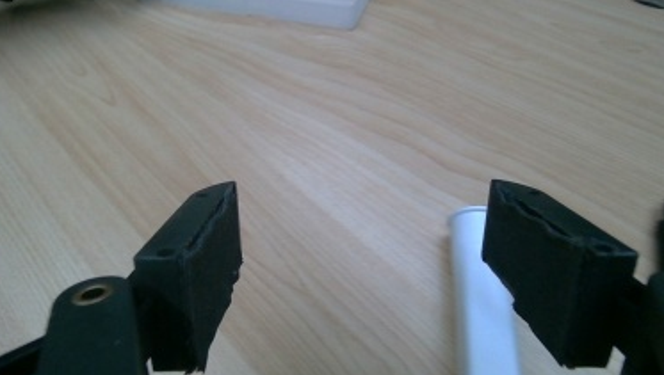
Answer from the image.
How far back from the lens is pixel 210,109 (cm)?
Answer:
It's about 25.8 centimetres away.
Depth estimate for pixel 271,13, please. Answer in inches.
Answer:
That's 12.9 inches.
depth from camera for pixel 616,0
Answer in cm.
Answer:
Looks like 32.9 centimetres.
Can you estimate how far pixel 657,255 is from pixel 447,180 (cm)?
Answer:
That's roughly 10.4 centimetres.
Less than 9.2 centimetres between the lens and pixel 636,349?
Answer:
Yes.
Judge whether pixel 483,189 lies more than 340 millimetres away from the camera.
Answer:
No.
